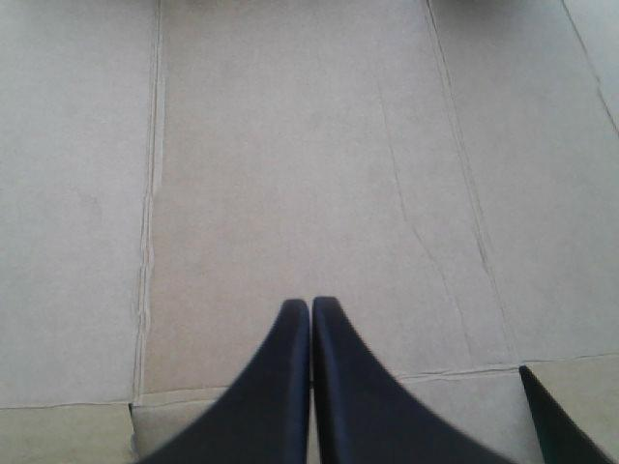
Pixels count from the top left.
* **range to point (95, 357):** 23.7 centimetres
* **point (518, 208) or point (521, 61) in front:** Point (518, 208)
* **point (522, 233) distance from lens:** 25.0 centimetres
* **distant one of point (455, 227), point (240, 124):** Point (240, 124)
* **point (40, 229) distance to camera:** 26.9 centimetres
* **point (518, 208) to point (40, 229) dist:** 26.2 centimetres
